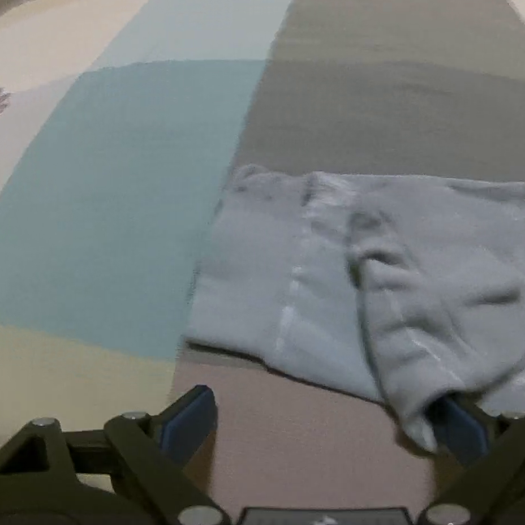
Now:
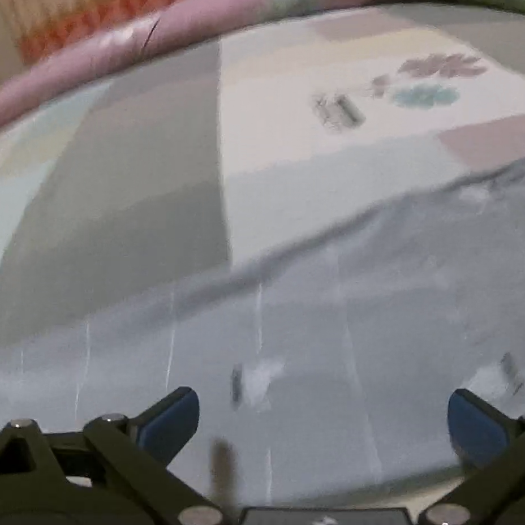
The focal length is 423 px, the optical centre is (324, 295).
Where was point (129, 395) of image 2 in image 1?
out of view
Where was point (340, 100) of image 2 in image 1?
out of view
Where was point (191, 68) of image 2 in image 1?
out of view
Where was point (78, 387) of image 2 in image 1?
[507, 255]
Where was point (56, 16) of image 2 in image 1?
out of view
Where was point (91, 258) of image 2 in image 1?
[448, 106]
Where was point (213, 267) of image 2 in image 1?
out of view
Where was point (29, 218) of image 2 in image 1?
[298, 23]
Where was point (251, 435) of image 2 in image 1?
out of view
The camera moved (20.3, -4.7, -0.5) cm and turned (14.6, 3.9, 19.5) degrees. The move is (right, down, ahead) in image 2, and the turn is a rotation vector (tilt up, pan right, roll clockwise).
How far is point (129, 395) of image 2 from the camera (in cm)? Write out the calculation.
Same point in image 1: out of view, so can't triangulate
Depth by eye ≈ 19.0 cm
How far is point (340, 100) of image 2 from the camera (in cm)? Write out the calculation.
Same point in image 1: out of view, so can't triangulate
Depth by eye ≈ 40.0 cm
